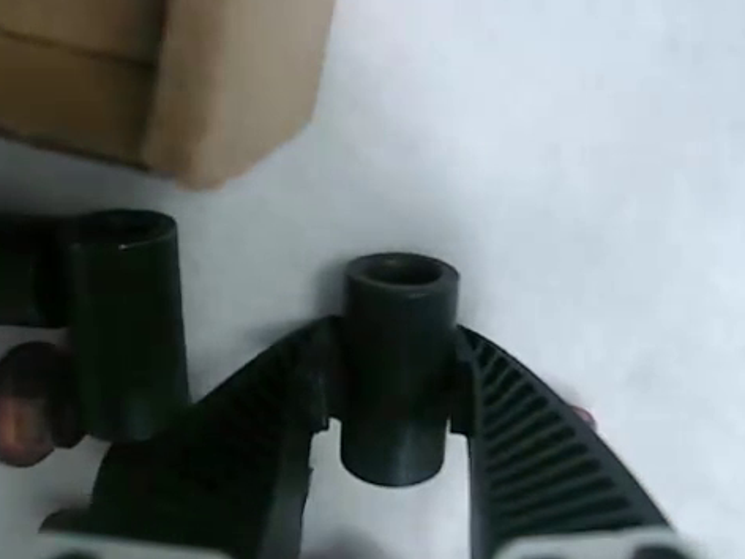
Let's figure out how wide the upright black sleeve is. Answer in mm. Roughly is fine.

20 mm

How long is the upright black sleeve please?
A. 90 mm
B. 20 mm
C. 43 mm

C.

